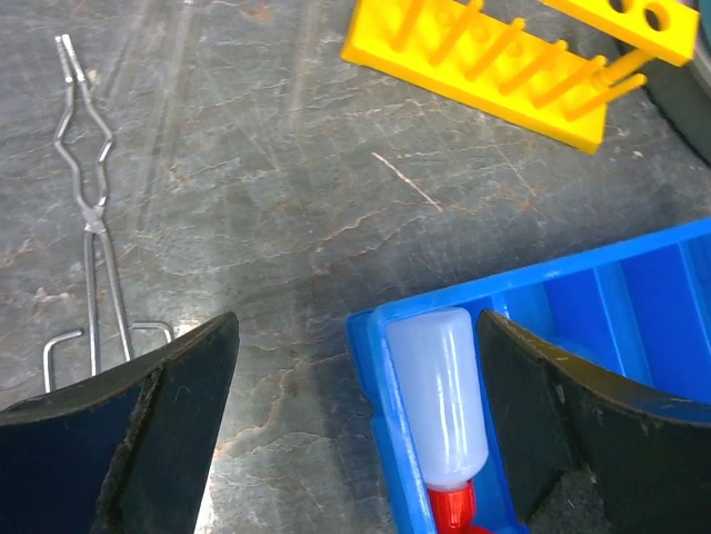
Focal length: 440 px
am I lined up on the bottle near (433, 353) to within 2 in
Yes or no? no
